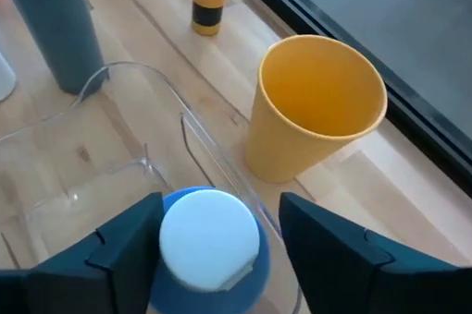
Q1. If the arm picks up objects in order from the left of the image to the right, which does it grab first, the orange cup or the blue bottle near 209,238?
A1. the blue bottle

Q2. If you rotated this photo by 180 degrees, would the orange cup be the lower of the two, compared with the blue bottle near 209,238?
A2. yes

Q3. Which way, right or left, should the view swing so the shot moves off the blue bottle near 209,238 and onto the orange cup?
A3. right

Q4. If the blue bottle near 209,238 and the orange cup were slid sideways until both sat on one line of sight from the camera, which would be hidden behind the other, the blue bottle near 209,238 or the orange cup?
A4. the orange cup

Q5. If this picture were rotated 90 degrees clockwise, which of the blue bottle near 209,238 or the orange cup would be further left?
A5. the blue bottle

